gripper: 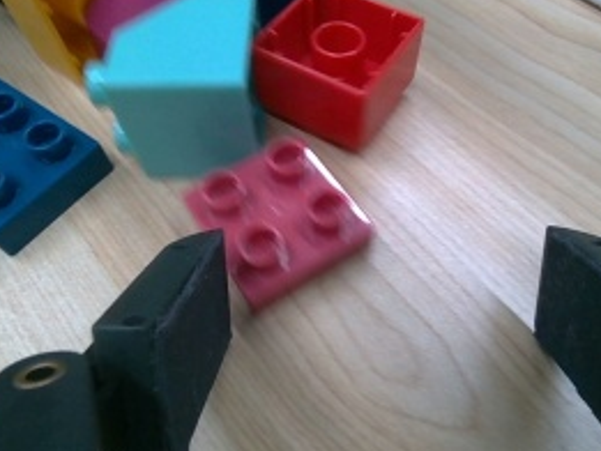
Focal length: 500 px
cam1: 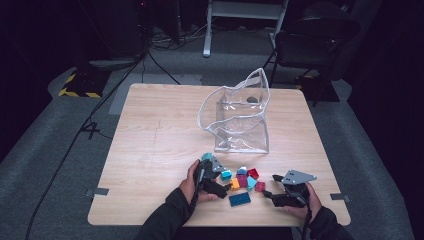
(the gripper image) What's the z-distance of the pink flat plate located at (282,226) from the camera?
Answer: 0.112 m
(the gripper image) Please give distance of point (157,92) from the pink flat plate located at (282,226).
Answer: 0.038 m
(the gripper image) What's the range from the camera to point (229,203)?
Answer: 0.108 m
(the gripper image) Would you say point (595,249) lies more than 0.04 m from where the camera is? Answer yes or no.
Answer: yes
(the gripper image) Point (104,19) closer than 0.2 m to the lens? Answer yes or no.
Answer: yes
